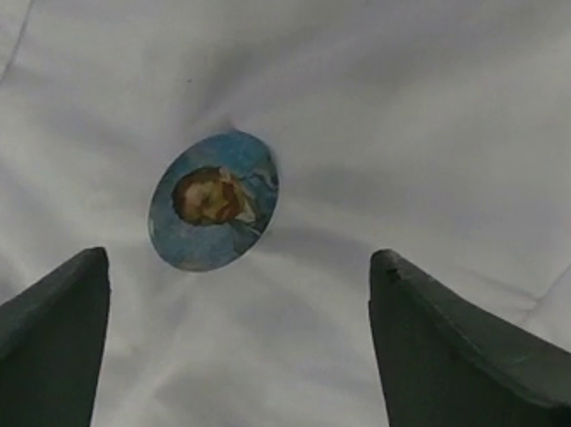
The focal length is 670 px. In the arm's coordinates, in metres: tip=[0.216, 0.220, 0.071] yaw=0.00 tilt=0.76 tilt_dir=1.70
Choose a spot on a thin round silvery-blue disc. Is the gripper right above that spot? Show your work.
Thin round silvery-blue disc: pixel (213, 203)
Where the gripper would land: (257, 228)
Offset right in the picture ≈ -0.011 m
Offset up in the picture ≈ 0.008 m
Picture right, in the arm's axes = (cos(yaw), sin(yaw)) = (cos(0.00), sin(0.00)) = (1.000, 0.000)
Picture up, in the arm's axes = (-sin(yaw), cos(yaw)) = (0.000, 1.000)
Move = offset right * picture right + offset up * picture up = -0.011 * (1.000, 0.000) + 0.008 * (0.000, 1.000) = (-0.011, 0.008) m
New position = tip + move = (0.216, 0.220) + (-0.011, 0.008) = (0.205, 0.228) m
Distance to move = sqrt((-0.011)^2 + 0.008^2) = 0.014 m
Lined up (within 0.02 m)? 0.014 < 0.02, so yes
